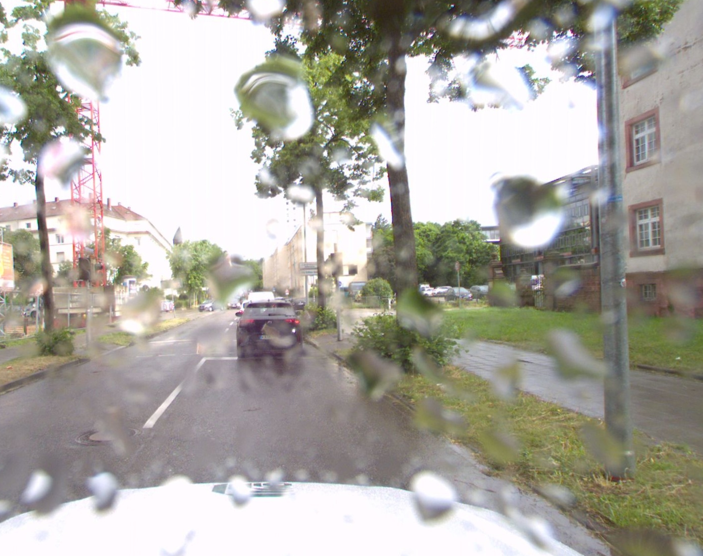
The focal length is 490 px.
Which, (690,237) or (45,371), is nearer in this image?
(45,371)

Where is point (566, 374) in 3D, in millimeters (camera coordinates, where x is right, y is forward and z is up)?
(3278, 8732, -1542)

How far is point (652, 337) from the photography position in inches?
472

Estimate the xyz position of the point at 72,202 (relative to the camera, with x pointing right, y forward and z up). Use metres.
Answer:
(-22.63, 35.75, 6.15)

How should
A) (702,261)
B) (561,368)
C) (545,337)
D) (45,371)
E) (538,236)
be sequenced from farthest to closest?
(538,236) → (702,261) → (545,337) → (45,371) → (561,368)

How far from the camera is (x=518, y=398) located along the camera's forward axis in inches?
264

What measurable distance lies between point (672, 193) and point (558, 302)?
7.51m

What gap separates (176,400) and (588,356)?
770 cm

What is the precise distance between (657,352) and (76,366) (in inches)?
493

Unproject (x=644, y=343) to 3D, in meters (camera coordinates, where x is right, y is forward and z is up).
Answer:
(5.69, 11.41, -1.35)

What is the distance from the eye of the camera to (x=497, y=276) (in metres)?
32.5

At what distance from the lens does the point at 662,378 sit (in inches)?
323

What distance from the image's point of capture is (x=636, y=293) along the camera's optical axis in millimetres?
22083

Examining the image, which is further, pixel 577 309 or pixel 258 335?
pixel 577 309

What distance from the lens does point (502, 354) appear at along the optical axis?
11.4 m

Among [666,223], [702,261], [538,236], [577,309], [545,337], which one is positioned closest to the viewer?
[545,337]

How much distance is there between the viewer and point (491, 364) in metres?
10.1

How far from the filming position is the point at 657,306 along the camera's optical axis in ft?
69.3

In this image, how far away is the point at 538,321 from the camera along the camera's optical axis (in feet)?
60.2

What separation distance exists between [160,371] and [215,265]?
66.9 meters

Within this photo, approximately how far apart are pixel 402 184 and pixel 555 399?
4706 millimetres

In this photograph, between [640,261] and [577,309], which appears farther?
[577,309]

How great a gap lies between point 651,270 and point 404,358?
15882mm
